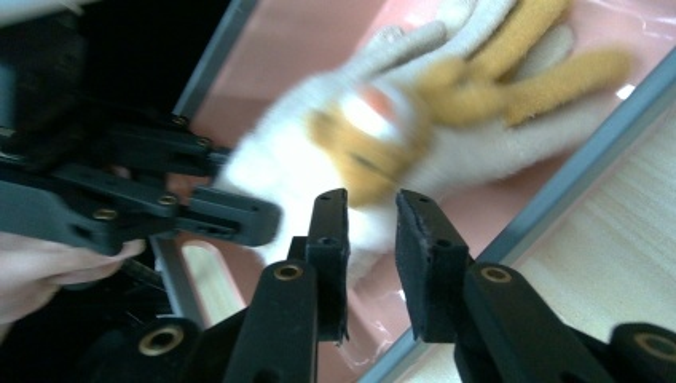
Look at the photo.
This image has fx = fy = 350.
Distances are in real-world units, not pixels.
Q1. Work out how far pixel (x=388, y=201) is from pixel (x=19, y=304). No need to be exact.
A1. My estimate is 0.20 meters.

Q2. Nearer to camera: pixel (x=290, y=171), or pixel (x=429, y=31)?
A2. Pixel (x=290, y=171), I think.

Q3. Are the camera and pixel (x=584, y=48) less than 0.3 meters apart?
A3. Yes

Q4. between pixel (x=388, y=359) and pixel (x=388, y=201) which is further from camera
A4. Pixel (x=388, y=201) is further away.

